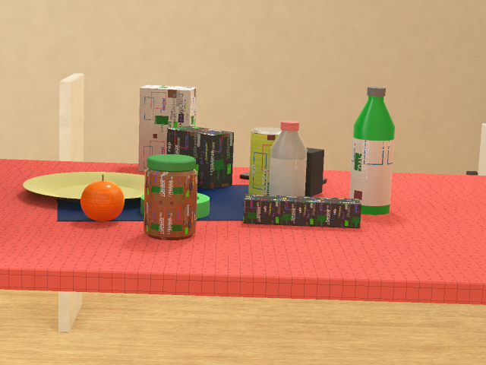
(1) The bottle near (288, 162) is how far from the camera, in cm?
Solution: Approximately 164 cm.
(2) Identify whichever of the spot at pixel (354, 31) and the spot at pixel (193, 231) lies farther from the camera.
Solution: The spot at pixel (354, 31).
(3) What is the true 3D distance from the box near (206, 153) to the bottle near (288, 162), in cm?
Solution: Approximately 22 cm.
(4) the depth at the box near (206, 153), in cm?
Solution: Approximately 181 cm.
